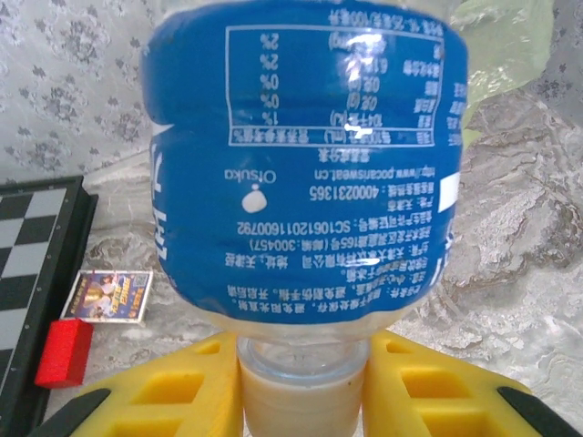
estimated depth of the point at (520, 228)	43.5cm
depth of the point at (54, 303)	37.4cm
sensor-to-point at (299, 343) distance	6.5cm
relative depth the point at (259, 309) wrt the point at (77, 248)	-37.4cm
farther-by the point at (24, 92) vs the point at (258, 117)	37.3cm
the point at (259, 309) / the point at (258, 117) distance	3.1cm
